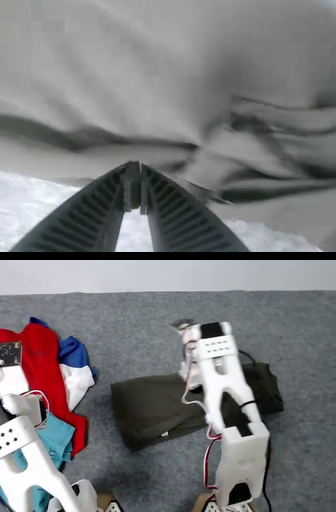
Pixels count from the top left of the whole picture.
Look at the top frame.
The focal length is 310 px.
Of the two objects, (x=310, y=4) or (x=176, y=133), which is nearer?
(x=310, y=4)

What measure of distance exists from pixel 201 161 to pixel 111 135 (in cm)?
5.5

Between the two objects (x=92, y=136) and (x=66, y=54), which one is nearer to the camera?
(x=66, y=54)

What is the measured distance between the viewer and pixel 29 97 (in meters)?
0.174

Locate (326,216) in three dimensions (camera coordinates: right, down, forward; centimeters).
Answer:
(9.9, 5.7, 20.0)

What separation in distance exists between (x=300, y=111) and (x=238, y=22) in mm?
61

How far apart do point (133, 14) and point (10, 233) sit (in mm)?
184

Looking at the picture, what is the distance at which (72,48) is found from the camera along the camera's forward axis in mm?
159

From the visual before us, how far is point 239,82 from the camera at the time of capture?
0.166 meters

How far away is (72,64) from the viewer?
163 mm

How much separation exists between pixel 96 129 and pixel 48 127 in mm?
28

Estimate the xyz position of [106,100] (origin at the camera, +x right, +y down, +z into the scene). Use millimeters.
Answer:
(-35, -15, 174)

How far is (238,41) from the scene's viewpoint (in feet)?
0.510

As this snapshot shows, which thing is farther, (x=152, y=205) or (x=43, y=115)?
(x=43, y=115)

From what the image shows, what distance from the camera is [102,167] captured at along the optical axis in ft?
0.610

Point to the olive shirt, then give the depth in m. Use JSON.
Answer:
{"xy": [111, 58], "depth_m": 0.161}

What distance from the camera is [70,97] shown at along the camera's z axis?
173 millimetres

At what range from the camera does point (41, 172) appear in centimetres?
18.5
